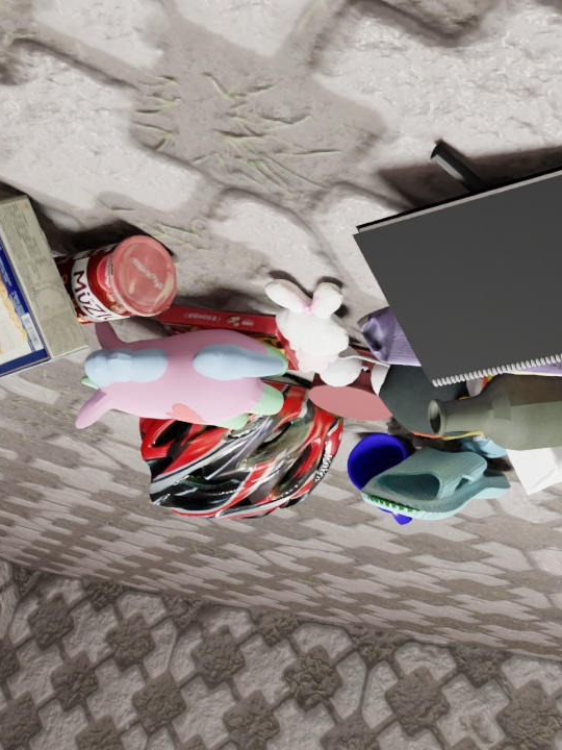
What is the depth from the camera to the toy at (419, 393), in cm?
91.4
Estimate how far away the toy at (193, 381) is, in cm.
94.9
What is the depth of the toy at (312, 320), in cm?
89.8
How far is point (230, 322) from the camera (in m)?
0.985
